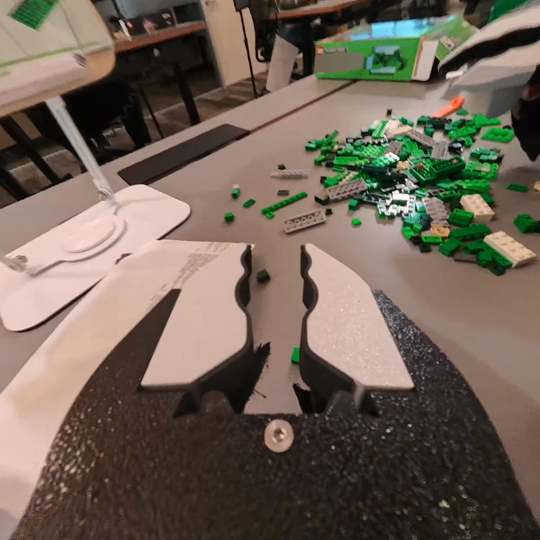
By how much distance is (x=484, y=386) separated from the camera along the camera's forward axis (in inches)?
5.97

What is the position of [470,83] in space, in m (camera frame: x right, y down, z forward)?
(0.179, -0.168, 0.211)

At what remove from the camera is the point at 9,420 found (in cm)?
17.3

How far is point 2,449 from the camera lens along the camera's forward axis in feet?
0.533

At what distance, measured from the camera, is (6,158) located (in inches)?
109.49

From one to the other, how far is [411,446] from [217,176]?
1.328ft

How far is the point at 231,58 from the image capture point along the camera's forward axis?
11.701 feet

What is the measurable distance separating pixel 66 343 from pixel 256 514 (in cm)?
22.4

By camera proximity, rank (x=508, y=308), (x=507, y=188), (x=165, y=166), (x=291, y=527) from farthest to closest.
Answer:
(x=165, y=166) → (x=507, y=188) → (x=508, y=308) → (x=291, y=527)

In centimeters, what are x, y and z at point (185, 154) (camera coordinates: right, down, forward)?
(-16.2, -22.3, 47.0)

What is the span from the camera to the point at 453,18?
21.05 inches

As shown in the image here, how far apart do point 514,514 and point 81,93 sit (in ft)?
6.094

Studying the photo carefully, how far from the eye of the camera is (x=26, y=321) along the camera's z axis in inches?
9.85

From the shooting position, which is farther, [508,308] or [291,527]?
[508,308]

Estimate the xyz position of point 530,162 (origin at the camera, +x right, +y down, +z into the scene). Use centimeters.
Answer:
(31.2, -13.0, 28.3)

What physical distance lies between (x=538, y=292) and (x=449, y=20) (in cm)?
70.2

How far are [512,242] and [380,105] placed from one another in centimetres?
40.3

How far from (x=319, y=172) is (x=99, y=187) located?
315mm

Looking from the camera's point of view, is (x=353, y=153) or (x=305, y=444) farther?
(x=353, y=153)

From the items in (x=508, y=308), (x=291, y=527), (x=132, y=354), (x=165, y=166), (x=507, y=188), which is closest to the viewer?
(x=291, y=527)

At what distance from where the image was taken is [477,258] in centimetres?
20.8

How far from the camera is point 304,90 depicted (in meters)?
0.619

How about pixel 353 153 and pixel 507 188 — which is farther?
pixel 353 153
